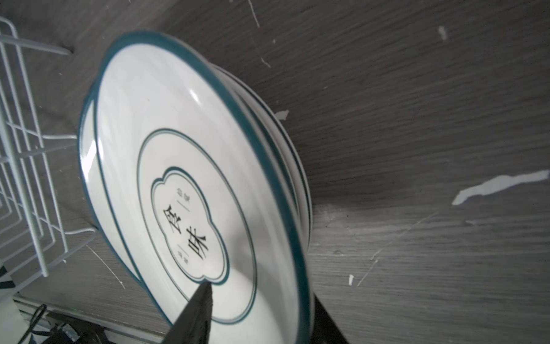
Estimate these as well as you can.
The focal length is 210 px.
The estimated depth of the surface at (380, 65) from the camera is 10.6cm.
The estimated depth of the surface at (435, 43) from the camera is 9.9cm.
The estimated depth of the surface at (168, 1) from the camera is 12.8cm.
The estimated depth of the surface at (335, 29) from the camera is 10.7cm.
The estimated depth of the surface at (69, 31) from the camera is 16.0cm.
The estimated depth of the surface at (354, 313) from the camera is 15.2cm.
